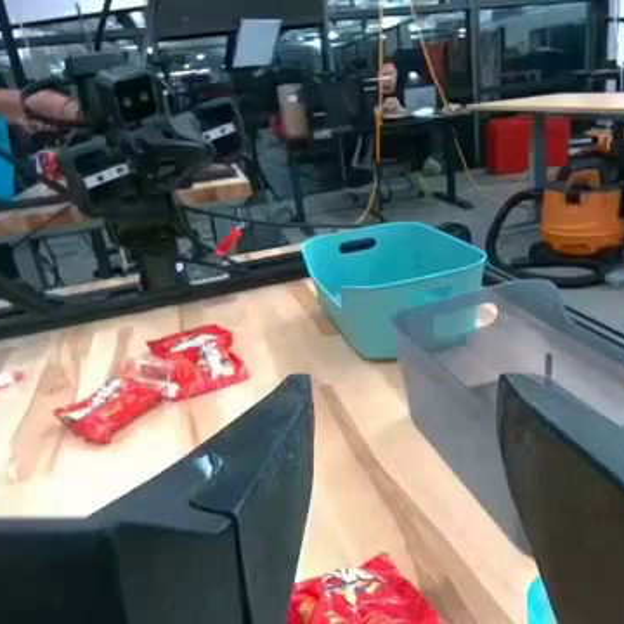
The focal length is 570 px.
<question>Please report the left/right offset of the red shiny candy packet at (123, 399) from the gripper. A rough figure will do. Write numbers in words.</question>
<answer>Twenty-one centimetres to the left.</answer>
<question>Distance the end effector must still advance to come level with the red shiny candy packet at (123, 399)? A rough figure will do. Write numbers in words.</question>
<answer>Thirty-two centimetres.</answer>
